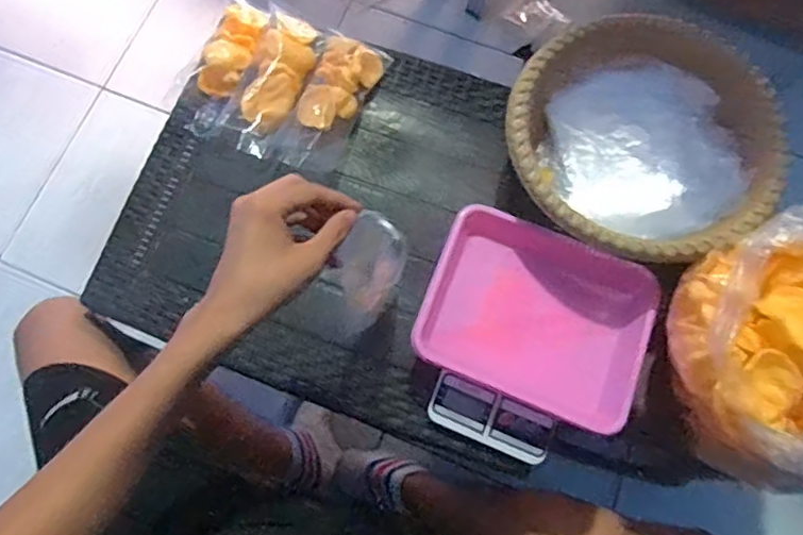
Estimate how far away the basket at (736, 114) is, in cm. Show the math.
Opposite edges: (505, 139), (787, 139)
Real size ≈ 31.2 cm
Apparent size = 787 − 505 = 282 px
Focal length ≈ 620 px
Depth = focal length × real size ÷ apparent size = 620 × 31.2 ÷ 282 = 68.6 cm
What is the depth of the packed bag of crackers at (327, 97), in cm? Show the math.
Opposite edges: (361, 41), (290, 169)
Real size ≈ 18.3 cm
Apparent size = √((361 − 290)² + (169 − 41)²) = 146 px
Depth = focal length × real size ÷ apparent size = 620 × 18.3 ÷ 146 = 77.7 cm
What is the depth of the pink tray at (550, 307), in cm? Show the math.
Opposite edges: (432, 276), (644, 361)
Real size ≈ 24.5 cm
Apparent size = √((644 − 432)² + (361 − 276)²) = 228 px
Depth = focal length × real size ÷ apparent size = 620 × 24.5 ÷ 228 = 66.6 cm
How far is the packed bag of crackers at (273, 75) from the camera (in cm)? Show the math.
Opposite edges: (300, 19), (256, 136)
Real size ≈ 15.9 cm
Apparent size = √((300 − 256)² + (136 − 19)²) = 125 px
Depth = focal length × real size ÷ apparent size = 620 × 15.9 ÷ 125 = 78.9 cm
